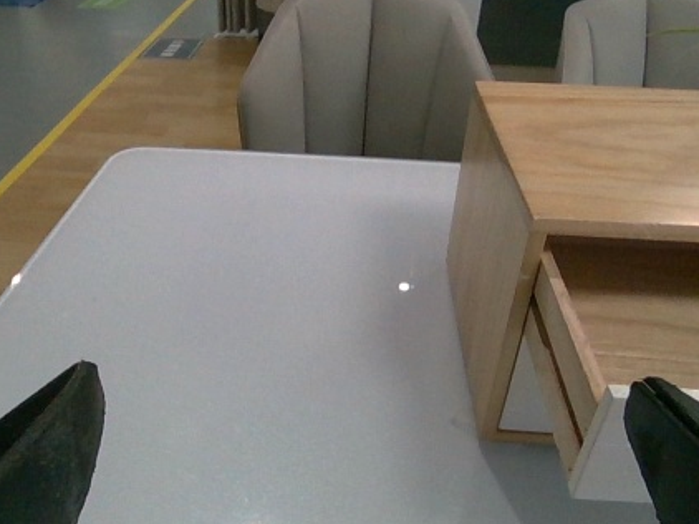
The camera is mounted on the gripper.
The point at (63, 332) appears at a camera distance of sixty-two centimetres.
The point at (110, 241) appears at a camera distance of seventy-six centimetres.
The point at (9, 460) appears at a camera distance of seven centimetres.
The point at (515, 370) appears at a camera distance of forty-nine centimetres.
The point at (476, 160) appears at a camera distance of sixty centimetres.
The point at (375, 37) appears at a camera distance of one hundred ten centimetres.
